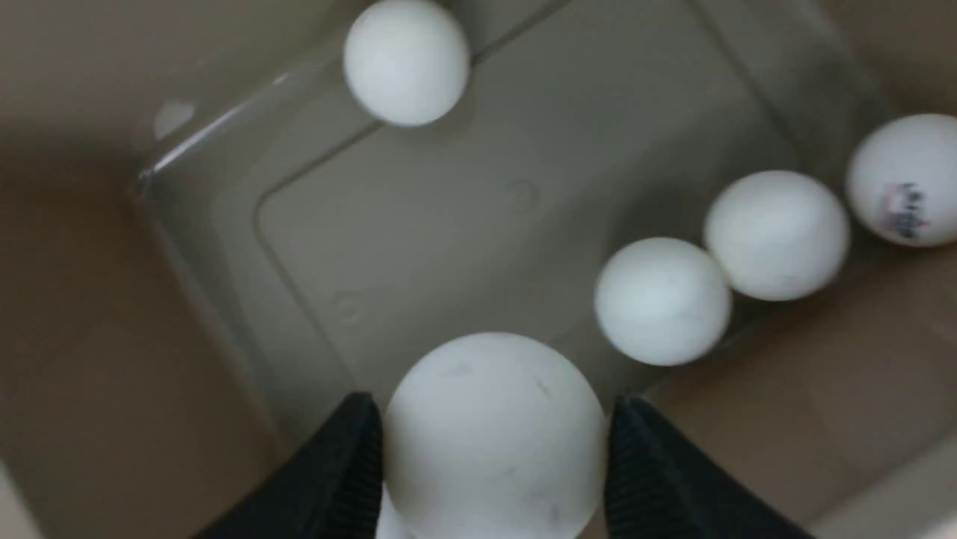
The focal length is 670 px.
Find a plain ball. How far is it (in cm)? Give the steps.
Location: (407, 66)
Endpoints: (344, 63), (469, 63)
Apparent size = 469 - 344 = 125 px
Physical size ≈ 4.0 cm
Depth = focal length × physical size / apparent size = 670 × 4.0 / 125 = 21.4 cm
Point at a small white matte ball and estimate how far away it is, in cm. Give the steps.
Location: (902, 174)
Endpoints: (901, 118), (901, 244)
Apparent size = 244 - 118 = 126 px
Physical size ≈ 3.9 cm
Depth = focal length × physical size / apparent size = 670 × 3.9 / 126 = 20.7 cm
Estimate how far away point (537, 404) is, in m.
0.098
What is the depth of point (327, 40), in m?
0.243
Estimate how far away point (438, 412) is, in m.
0.099
